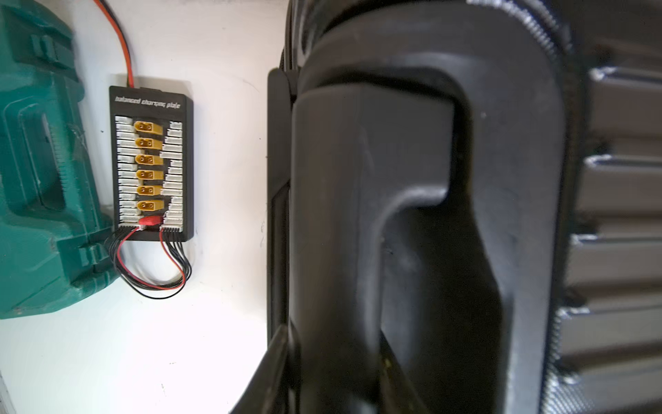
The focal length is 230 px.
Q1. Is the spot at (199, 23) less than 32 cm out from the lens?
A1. yep

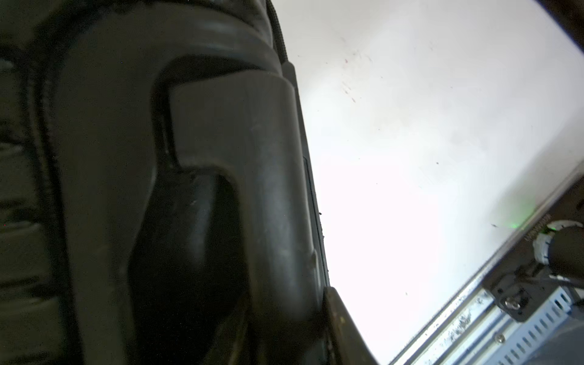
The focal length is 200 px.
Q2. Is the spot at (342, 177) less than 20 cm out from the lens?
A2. nope

